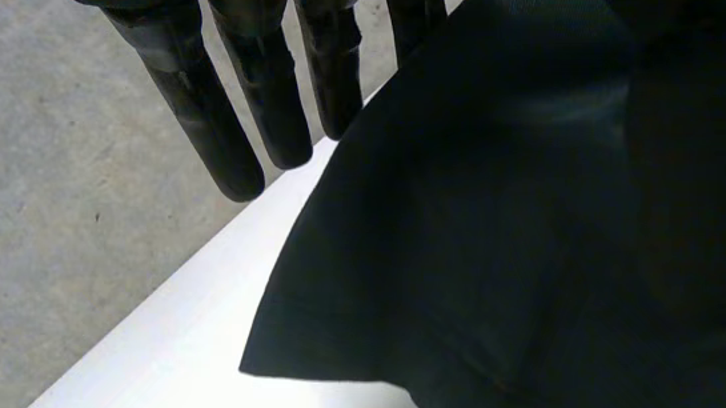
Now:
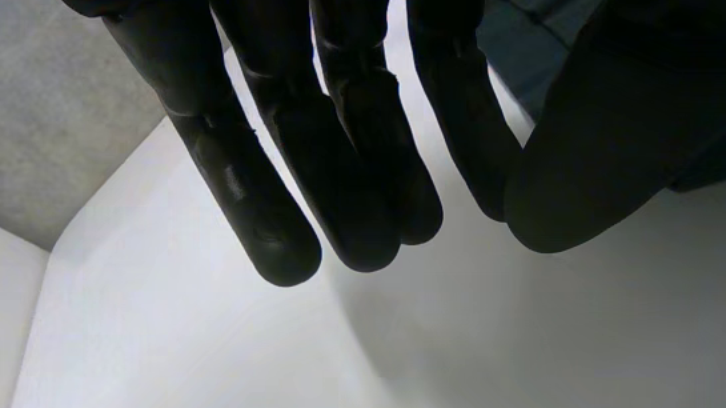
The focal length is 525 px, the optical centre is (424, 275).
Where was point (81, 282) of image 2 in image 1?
out of view
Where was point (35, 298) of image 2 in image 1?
out of view
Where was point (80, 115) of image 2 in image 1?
out of view
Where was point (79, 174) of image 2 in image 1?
out of view
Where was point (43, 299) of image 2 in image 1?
out of view
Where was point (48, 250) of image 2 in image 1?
out of view
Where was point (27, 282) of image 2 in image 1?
out of view
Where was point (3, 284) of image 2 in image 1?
out of view
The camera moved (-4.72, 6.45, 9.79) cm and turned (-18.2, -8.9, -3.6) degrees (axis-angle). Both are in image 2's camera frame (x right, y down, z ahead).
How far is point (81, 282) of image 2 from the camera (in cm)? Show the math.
Same point in image 1: out of view, so can't triangulate
Estimated depth: about 42.9 cm
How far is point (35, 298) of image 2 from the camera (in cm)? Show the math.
Same point in image 1: out of view, so can't triangulate
Estimated depth: about 49.2 cm
